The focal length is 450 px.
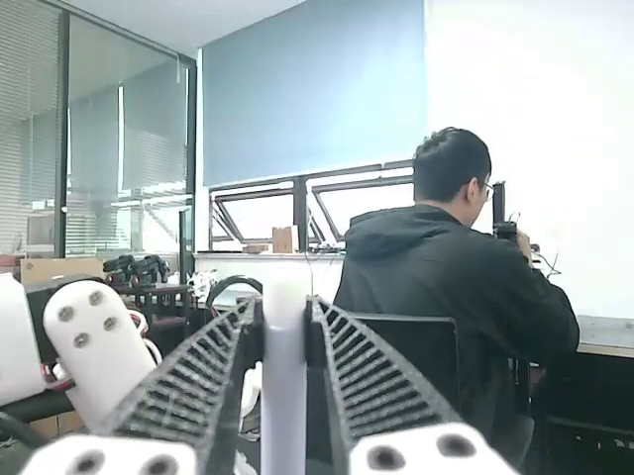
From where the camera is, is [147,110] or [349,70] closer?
[349,70]

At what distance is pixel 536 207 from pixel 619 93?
20.46 inches

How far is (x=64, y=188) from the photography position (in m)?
2.848

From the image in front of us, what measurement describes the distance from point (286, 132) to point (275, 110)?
186 mm

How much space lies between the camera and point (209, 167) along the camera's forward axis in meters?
3.178

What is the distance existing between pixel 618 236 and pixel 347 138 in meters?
1.355

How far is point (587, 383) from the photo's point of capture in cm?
141.3

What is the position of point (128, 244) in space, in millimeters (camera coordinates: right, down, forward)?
(-1237, 87, 3041)

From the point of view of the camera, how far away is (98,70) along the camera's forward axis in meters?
2.985

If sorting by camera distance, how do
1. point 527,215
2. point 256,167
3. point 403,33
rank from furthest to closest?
point 256,167 → point 403,33 → point 527,215

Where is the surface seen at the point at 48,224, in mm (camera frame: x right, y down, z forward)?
(-1626, -49, 2786)

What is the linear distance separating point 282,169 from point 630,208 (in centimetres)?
177.1

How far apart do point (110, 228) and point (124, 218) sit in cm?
10.9

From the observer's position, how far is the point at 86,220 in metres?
2.918

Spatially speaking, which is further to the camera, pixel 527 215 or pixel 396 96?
pixel 396 96

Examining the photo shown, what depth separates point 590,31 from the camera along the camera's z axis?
1807 mm

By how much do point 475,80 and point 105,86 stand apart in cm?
233.9

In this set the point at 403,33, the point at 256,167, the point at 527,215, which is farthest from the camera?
the point at 256,167

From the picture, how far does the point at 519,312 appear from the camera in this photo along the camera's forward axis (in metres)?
0.757

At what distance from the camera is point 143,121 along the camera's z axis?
3.137 meters

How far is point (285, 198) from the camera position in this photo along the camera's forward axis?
2767 millimetres

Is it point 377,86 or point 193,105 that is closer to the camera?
point 377,86

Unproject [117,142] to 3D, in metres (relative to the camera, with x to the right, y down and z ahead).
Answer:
(-1.310, -0.609, 3.044)
